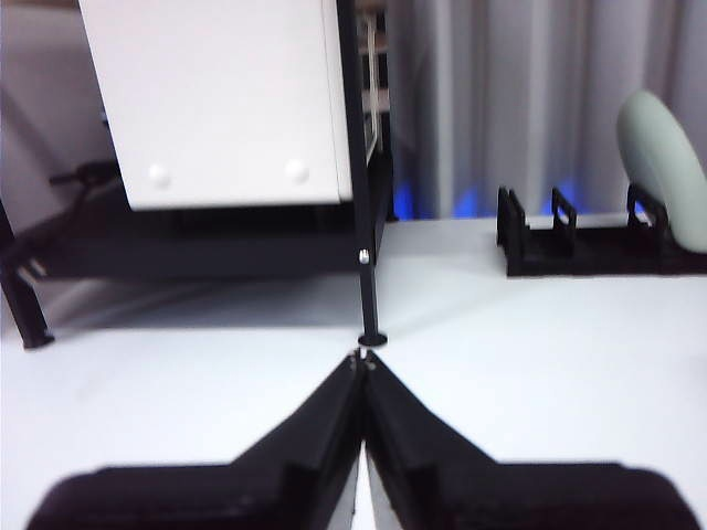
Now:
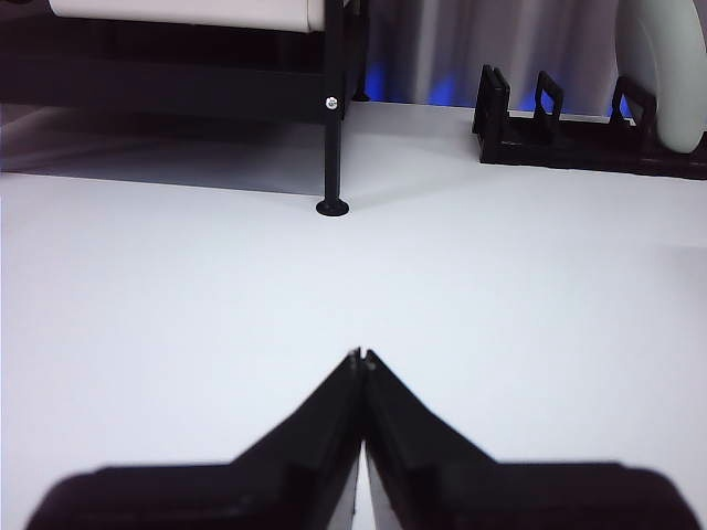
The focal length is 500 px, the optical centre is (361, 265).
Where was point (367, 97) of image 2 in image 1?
[396, 217]
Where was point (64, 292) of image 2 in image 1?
[144, 448]
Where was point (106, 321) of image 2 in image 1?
hidden
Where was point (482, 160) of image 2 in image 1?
[508, 274]
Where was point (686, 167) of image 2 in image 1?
[705, 266]
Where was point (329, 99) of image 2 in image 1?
[362, 253]
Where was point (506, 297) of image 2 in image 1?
[541, 425]
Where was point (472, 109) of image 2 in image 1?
[495, 219]
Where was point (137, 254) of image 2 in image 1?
[204, 404]
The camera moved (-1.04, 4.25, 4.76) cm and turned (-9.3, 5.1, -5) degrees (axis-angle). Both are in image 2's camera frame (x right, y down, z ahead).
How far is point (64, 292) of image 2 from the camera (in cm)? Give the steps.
Match in image 1: (144, 448)
Lens distortion: small
Without the rotation = (144, 448) rotated by (9.3, -5.1, 5) degrees = (88, 345)
Parallax in y = 345 - 292 = 53 px
Pixels from centre = 345 - 265 = 80 px
Depth = (focal length · move down - pixels from centre · move ahead) / parallax = (500 · 4.25 - 80 · 4.76) / 53 = (2125 - 380.8) / 53 = 1744.2 / 53 = 32.9 cm
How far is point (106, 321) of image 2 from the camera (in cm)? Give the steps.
Match in image 1: hidden, so can't triangulate
Depth ≈ 31.0 cm
